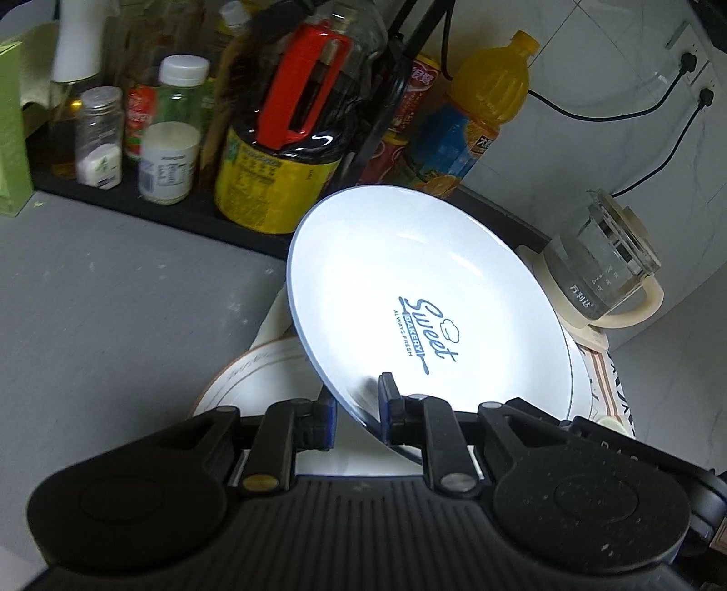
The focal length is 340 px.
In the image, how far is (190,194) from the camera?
0.911 feet

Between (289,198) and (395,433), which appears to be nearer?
(395,433)

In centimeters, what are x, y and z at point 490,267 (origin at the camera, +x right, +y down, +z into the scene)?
(10.2, -2.5, 25.0)

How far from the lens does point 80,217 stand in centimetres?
22.0

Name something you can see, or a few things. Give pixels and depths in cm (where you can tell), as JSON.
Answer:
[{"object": "black rack", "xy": [135, 199], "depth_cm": 23.6}, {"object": "soy sauce jug", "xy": [281, 149], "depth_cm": 21.7}, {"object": "white blue-rimmed plate", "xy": [422, 290]}]

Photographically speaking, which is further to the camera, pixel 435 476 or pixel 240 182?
pixel 240 182

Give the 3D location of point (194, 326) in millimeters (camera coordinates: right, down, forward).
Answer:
(-120, 19, 225)

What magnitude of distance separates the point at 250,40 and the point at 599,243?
1.503 feet

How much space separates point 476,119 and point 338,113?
0.564 feet

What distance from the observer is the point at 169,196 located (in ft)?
0.828

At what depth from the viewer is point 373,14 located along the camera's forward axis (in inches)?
6.46

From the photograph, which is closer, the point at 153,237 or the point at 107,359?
the point at 107,359

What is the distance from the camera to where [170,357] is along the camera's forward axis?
0.669ft

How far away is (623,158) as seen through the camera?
1.294 feet

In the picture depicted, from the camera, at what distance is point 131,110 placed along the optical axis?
8.49 inches

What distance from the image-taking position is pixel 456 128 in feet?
1.033

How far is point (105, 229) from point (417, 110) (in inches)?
13.34

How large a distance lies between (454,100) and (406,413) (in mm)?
328
